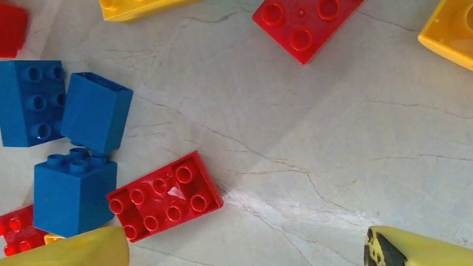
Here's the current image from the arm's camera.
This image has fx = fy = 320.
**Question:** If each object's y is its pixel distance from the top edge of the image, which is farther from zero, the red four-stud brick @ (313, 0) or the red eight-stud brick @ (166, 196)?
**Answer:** the red eight-stud brick

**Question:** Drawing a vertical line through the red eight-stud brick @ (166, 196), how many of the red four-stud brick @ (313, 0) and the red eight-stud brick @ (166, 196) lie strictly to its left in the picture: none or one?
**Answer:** none

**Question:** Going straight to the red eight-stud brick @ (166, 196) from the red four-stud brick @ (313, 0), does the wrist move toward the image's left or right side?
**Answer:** left

